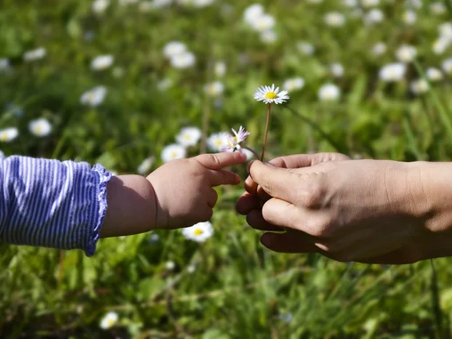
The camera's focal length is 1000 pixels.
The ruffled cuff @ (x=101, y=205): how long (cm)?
~6.2 centimeters.
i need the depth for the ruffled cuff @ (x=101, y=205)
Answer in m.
~0.690 meters.
